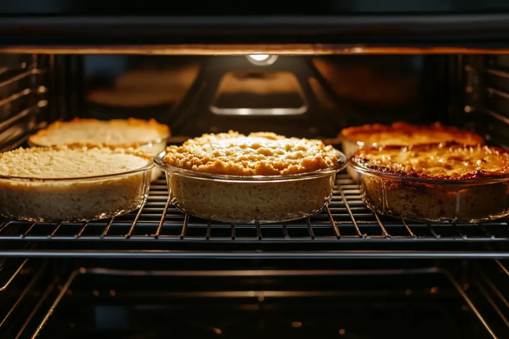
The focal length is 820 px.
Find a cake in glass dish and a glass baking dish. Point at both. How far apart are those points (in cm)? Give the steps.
Cake in glass dish: pixel (251, 176), depth ≈ 79.0 cm
Glass baking dish: pixel (250, 193), depth ≈ 80.5 cm
Difference in the image plane ≈ 1.7 cm
Depth difference = 80.5 - 79.0 = 1.5 cm
Straight-line distance = √(difference in the image plane² + depth difference²) = √(1.7² + 1.5²) = 2.3 cm
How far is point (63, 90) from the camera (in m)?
1.032
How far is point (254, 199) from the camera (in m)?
0.807
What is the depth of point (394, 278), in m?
1.027
